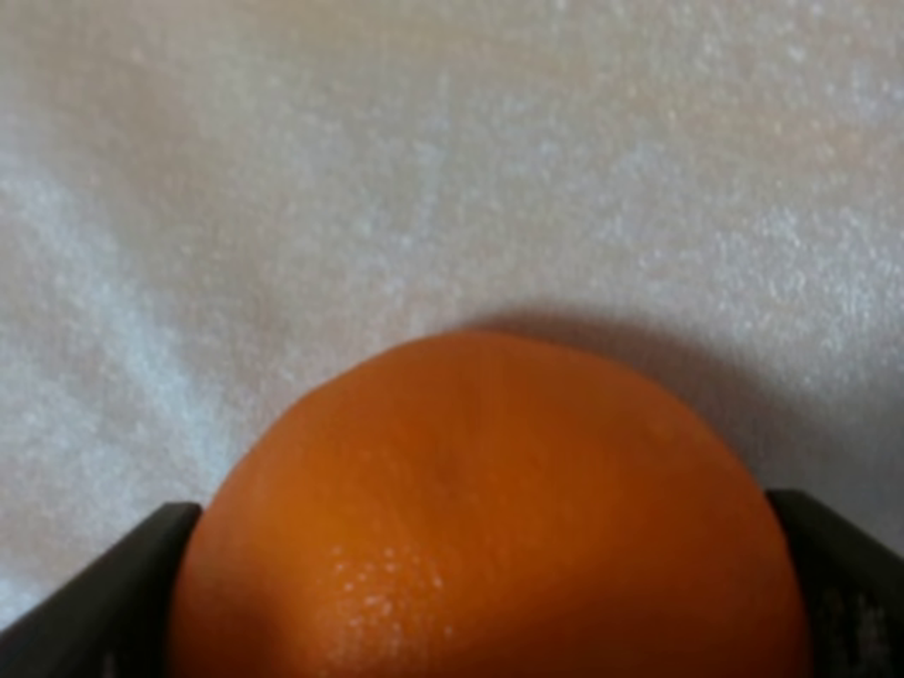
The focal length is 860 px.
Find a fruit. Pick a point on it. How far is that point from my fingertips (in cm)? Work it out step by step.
Where the fingertips would meet: at (472, 554), depth: about 12.0 cm
Fruit: at (480, 495), depth: about 7.9 cm
Forward = object depth - fingertip depth = 7.9 - 12.0 = -4.1 cm
Right of the fingertips: about 0.0 cm
Down from the fingertips: about -1.6 cm
Straight-line distance = sqrt(forward^2 + right^2 + down^2) = sqrt((-4.1)^2 + 0.0^2 + (-1.6)^2) = 4.4 cm
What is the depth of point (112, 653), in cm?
9.6
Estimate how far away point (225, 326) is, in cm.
11.8
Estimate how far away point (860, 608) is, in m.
0.093
